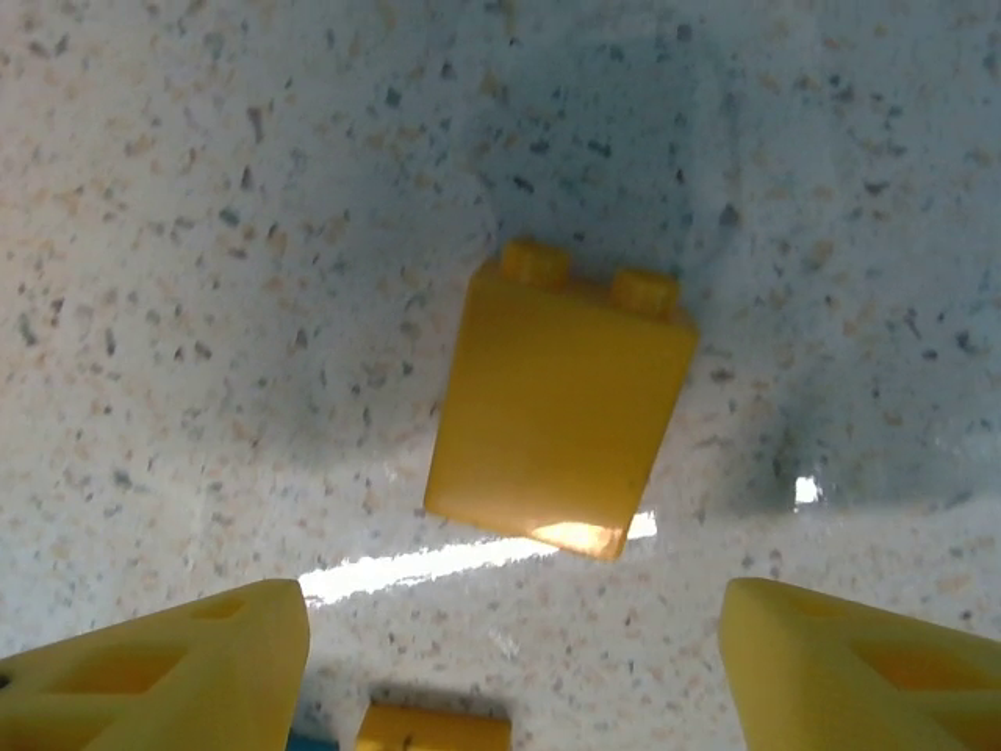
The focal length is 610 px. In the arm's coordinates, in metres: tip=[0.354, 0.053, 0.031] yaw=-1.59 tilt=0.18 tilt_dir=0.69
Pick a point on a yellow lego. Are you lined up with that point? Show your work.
Yellow lego: pixel (568, 366)
Spot straight below the gripper: (524, 534)
Offset right in the image ~ 0.007 m
Offset up in the image ~ 0.037 m
Image right, in the arm's axes = (cos(yaw), sin(yaw)) = (cos(-1.59), sin(-1.59)) = (-0.019, -1.000)
Image up, in the arm's axes = (-sin(yaw), cos(yaw)) = (1.000, -0.019)
Move = offset right * image right + offset up * image up = 0.007 * (-0.019, -1.000) + 0.037 * (1.000, -0.019) = (0.037, -0.008) m
Target = tip + move = (0.354, 0.053) + (0.037, -0.008) = (0.391, 0.045) m
Distance to move = sqrt(0.037**2 + (-0.008)**2) = 0.038 m
Lined up (within 0.02 m)? 0.038 >= 0.02, so no
